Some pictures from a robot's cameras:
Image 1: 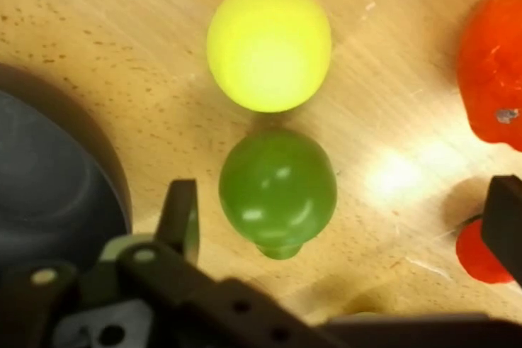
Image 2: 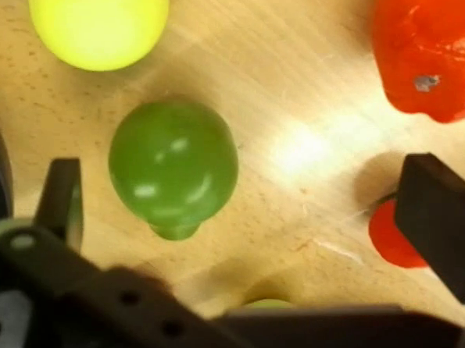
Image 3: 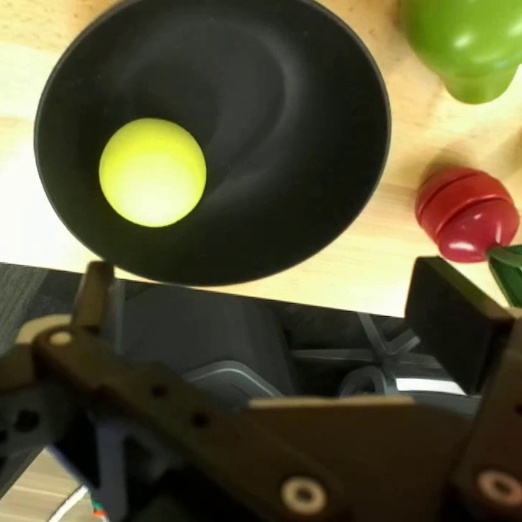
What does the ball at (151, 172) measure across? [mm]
55
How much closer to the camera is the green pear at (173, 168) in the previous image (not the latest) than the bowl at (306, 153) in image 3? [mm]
45
